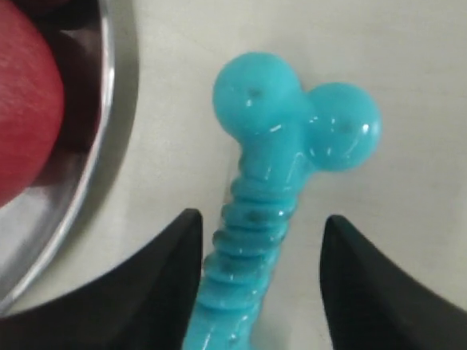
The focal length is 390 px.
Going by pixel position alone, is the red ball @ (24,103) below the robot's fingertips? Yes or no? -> No.
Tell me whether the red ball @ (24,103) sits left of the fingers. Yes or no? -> Yes.
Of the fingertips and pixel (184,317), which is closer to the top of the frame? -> The fingertips.
